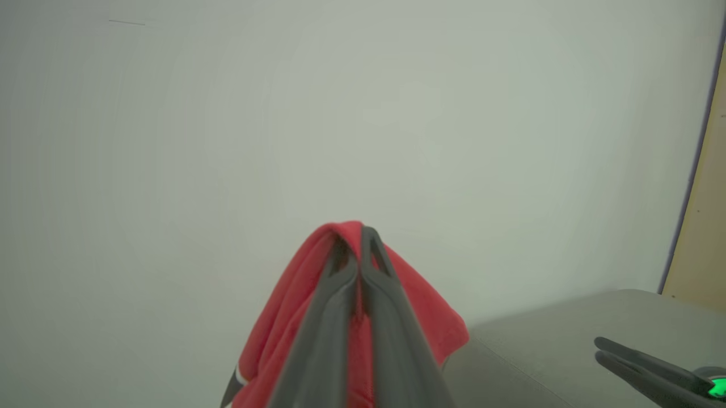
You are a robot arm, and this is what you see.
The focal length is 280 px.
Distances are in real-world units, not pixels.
Estimate the distance that separates the spot at pixel (59, 374) and the spot at pixel (547, 166).
108.9 centimetres
How far away from the viewer does the spot at pixel (134, 251) sit?
40.6 centimetres
Find the depth of the spot at pixel (426, 216).
62.7 centimetres
What's the camera's distance to the spot at pixel (547, 166)?
76.4 centimetres
